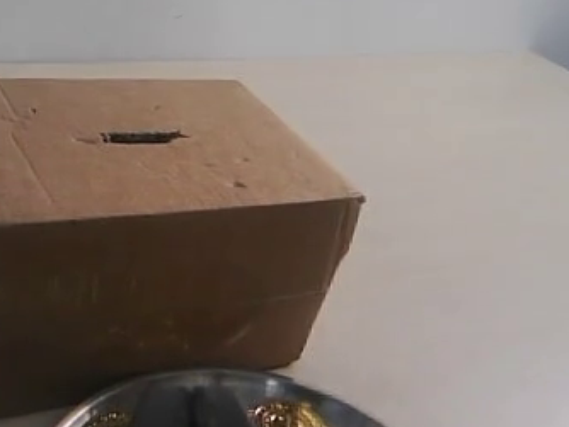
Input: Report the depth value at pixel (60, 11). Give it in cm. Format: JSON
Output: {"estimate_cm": 68.3}
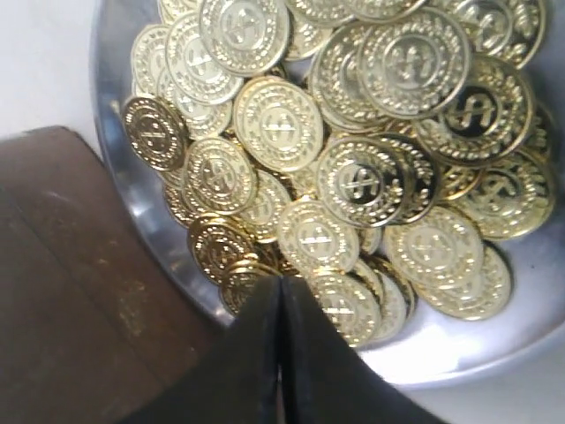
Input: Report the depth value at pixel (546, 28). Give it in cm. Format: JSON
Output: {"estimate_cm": 12.2}
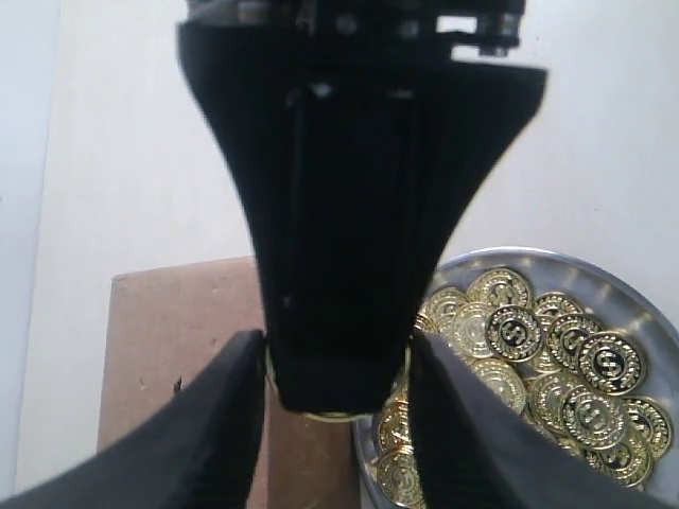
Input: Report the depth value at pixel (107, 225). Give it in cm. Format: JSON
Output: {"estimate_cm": 53.2}
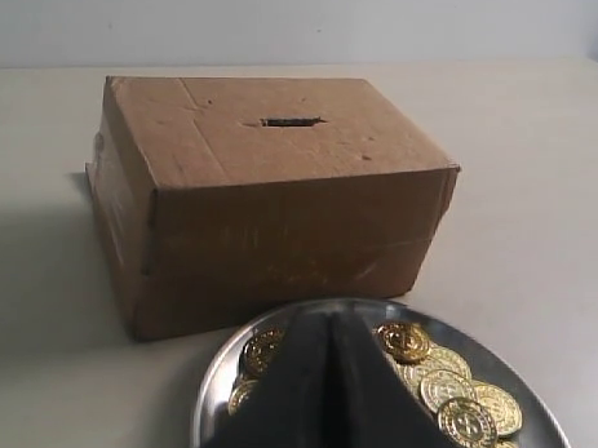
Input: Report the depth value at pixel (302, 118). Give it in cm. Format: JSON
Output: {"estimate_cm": 40.5}
